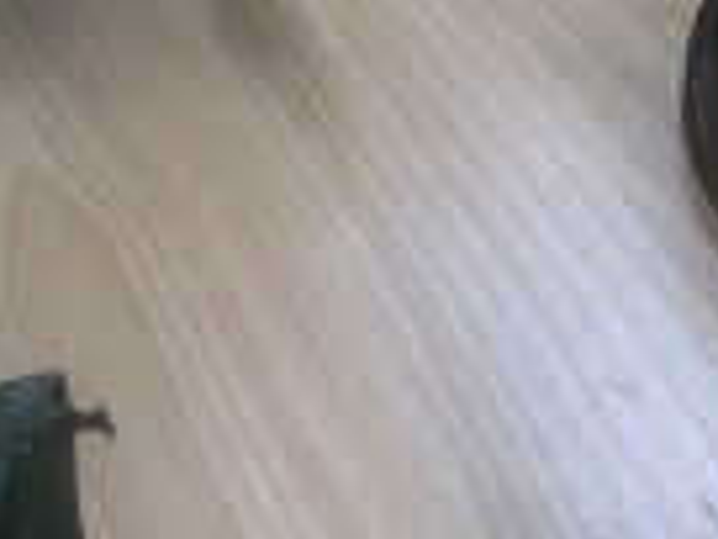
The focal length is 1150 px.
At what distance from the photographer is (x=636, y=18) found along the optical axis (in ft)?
0.796

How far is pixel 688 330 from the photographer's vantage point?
201mm

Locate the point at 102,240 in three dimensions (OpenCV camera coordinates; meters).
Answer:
(-0.050, -0.005, 0.230)

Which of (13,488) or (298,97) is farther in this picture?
(298,97)

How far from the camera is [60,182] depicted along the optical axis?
0.240 metres

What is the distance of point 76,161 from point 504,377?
0.334 ft

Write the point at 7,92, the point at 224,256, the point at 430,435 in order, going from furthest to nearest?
the point at 7,92
the point at 224,256
the point at 430,435

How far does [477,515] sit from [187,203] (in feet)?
0.288

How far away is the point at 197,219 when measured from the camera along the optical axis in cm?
23.0

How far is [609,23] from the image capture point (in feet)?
0.797

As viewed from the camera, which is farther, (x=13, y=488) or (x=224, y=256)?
(x=224, y=256)

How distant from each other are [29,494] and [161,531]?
11.2cm

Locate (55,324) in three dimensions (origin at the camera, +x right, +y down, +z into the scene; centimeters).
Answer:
(-5.7, 1.1, 22.1)

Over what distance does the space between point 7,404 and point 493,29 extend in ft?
0.575

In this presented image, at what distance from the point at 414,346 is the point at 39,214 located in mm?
83

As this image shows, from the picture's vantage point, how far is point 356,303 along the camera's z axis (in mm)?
214

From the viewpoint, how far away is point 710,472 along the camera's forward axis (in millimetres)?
186

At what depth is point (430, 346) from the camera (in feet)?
0.679

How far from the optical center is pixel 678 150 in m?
0.223

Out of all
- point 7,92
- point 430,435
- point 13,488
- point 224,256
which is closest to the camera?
point 13,488

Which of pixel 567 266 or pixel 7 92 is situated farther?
pixel 7 92

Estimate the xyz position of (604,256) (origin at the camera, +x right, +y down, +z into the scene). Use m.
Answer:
(0.046, -0.002, 0.212)

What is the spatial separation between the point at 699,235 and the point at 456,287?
0.046 metres
